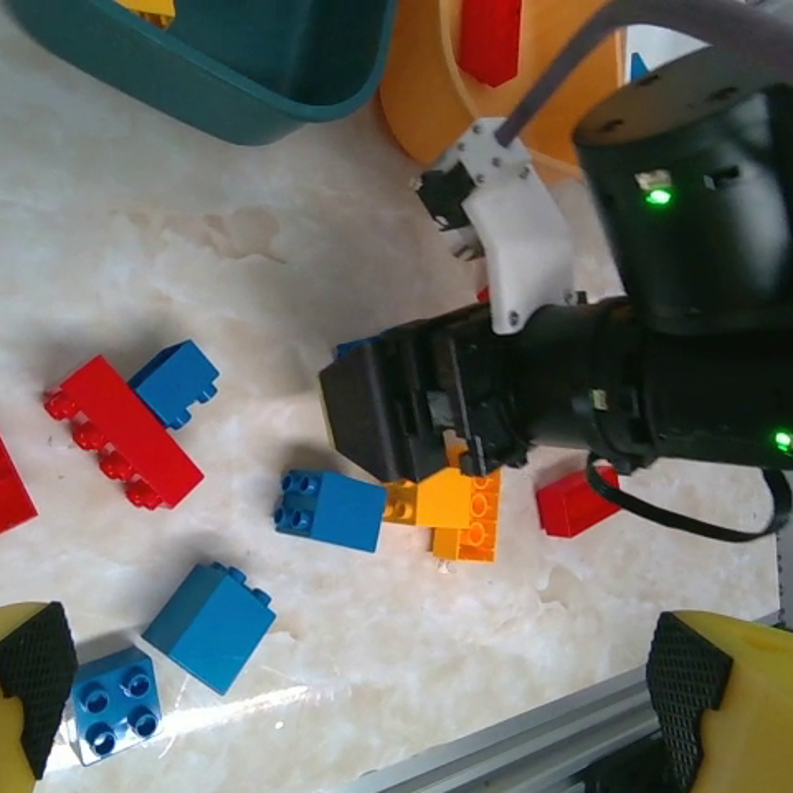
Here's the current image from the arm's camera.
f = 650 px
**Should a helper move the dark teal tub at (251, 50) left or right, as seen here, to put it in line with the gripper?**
right

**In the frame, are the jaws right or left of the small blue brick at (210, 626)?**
right

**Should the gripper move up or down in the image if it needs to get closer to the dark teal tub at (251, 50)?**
up

